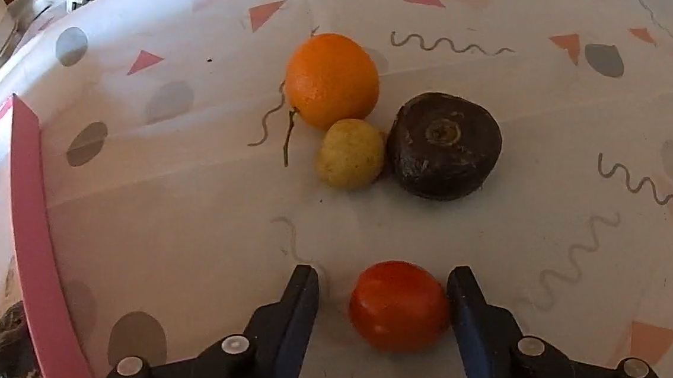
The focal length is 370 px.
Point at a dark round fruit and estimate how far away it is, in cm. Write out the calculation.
Location: (444, 146)
Endpoints: (390, 128), (494, 168)
Size in the image = √((494 − 390)² + (168 − 128)²) = 111 px
True size ≈ 4.1 cm
Depth = focal length × true size / size in the image = 370 × 4.1 / 111 = 13.7 cm
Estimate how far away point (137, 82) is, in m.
0.178
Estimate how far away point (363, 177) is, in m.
0.133
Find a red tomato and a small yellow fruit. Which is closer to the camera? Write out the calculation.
Red tomato: at (399, 306), depth ≈ 9.8 cm
Small yellow fruit: at (350, 153), depth ≈ 12.9 cm
Compare the depths: 9.8 < 12.9
Closer: red tomato
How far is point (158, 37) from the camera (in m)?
0.200
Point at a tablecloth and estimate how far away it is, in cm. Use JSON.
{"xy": [563, 182], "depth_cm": 14.5}
